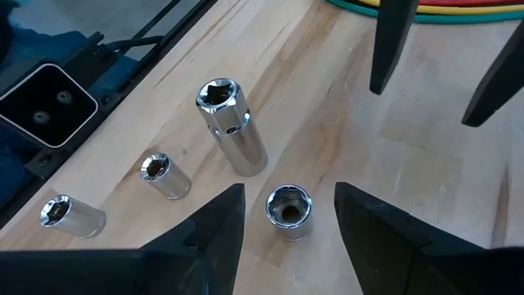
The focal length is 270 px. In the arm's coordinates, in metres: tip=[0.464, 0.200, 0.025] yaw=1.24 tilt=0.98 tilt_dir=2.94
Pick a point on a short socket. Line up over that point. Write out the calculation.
Short socket: at (288, 211)
Going straight down, the gripper lands at: (293, 202)
Gap right in the picture ≈ -0.003 m
Gap up in the picture ≈ -0.002 m
Picture right, in the arm's axes = (cos(yaw), sin(yaw)) = (cos(1.24), sin(1.24)) = (0.325, 0.946)
Picture up, in the arm's axes = (-sin(yaw), cos(yaw)) = (-0.946, 0.325)
Move = gap right × picture right + gap up × picture up = -0.003 × (0.325, 0.946) + (-0.002) × (-0.946, 0.325) = (0.001, -0.003) m
New position = tip + move = (0.464, 0.200) + (0.001, -0.003) = (0.465, 0.197) m
Length of the move = √(0.001² + (-0.003)²) = 0.003 m
Lined up already (within 0.02 m)? 0.003 < 0.02, so yes
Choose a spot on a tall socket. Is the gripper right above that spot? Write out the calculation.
Tall socket: at (233, 123)
Going straight down, the gripper lands at: (293, 202)
Gap right in the picture ≈ -0.022 m
Gap up in the picture ≈ 0.028 m
Picture right, in the arm's axes = (cos(yaw), sin(yaw)) = (cos(1.24), sin(1.24)) = (0.325, 0.946)
Picture up, in the arm's axes = (-sin(yaw), cos(yaw)) = (-0.946, 0.325)
Move = gap right × picture right + gap up × picture up = -0.022 × (0.325, 0.946) + 0.028 × (-0.946, 0.325) = (-0.034, -0.012) m
New position = tip + move = (0.464, 0.200) + (-0.034, -0.012) = (0.430, 0.188) m
Length of the move = √((-0.034)² + (-0.012)²) = 0.036 m
Lined up (within 0.02 m)? 0.036 ≥ 0.02, so no
